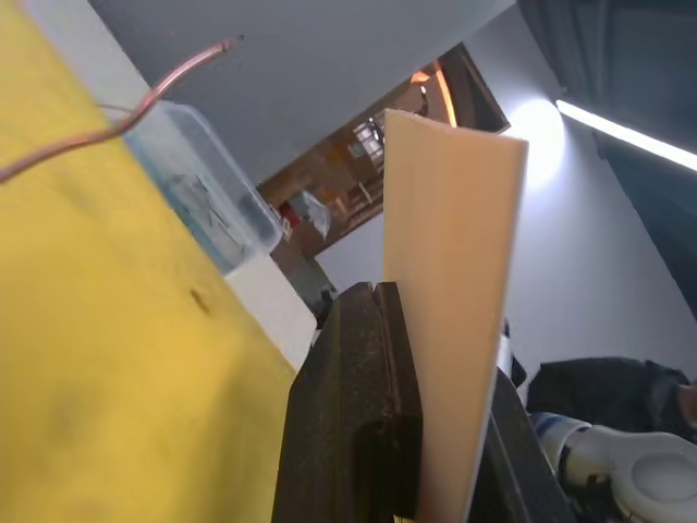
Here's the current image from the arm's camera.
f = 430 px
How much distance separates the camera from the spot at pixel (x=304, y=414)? 6.1 centimetres
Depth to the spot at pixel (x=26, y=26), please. 42.1 centimetres
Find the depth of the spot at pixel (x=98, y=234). 31.7 centimetres
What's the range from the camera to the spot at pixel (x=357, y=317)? 7.3 centimetres
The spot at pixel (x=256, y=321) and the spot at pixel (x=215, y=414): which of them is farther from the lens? The spot at pixel (x=256, y=321)
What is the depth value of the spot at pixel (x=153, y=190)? 44.4 centimetres
